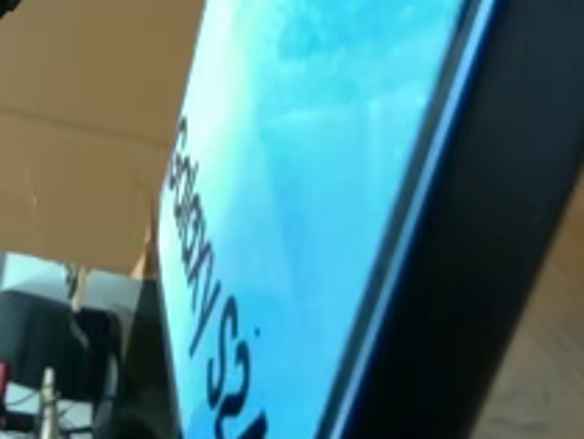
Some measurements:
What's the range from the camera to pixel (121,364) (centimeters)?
354.8 cm
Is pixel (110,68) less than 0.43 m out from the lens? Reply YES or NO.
NO
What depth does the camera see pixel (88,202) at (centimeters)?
92.8 cm
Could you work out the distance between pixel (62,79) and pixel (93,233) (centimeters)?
16.0 cm
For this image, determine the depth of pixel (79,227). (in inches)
36.8 in
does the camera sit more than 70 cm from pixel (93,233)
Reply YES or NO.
YES
